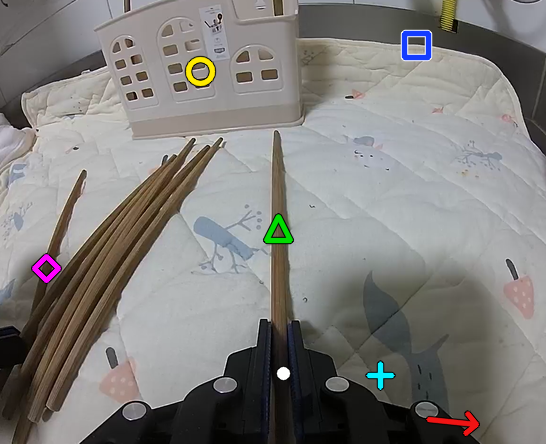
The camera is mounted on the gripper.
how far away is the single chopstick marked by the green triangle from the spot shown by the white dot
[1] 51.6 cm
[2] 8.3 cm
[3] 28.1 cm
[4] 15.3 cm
2
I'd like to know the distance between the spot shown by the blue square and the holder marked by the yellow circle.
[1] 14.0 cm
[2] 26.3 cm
2
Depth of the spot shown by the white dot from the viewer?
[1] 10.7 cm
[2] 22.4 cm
1
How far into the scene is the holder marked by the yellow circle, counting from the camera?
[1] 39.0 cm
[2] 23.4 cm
2
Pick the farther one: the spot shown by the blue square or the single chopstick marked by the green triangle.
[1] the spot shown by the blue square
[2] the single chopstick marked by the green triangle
1
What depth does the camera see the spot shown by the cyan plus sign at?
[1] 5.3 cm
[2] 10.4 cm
2
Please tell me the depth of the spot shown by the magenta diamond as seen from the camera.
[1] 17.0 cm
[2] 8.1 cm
1
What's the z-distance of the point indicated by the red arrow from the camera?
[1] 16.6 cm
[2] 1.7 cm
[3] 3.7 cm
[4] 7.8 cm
4
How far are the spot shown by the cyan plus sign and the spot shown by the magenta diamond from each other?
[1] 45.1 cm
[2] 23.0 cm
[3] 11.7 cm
2
